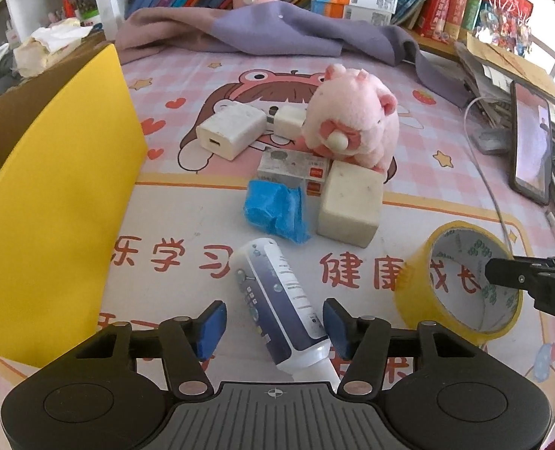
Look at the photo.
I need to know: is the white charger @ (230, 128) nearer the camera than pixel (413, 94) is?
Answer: Yes.
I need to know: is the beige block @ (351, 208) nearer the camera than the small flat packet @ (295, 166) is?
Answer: Yes.
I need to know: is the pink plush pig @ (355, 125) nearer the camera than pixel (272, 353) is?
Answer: No.
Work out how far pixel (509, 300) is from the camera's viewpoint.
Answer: Around 14.2 centimeters.
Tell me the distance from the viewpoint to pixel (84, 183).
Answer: Around 14.9 centimeters.
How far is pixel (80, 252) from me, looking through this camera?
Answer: Around 14.5 centimeters.
